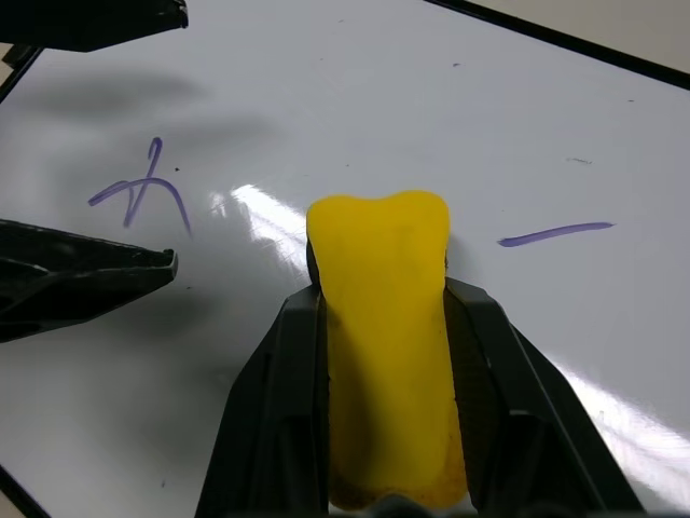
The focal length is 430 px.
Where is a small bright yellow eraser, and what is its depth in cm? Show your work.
Pixel: (386, 324)
Endpoints: (376, 199), (396, 493)
Size in pixels = √((396 - 376)² + (493 - 199)²) = 295 px
Real size ≈ 6.4 cm
Depth = focal length · real size / size in pixels = 430 · 6.4 / 295 = 9.3 cm
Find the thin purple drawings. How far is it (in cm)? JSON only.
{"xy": [140, 194], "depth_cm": 14.6}
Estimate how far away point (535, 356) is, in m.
0.072
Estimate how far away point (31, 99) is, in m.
0.162
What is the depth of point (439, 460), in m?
0.083
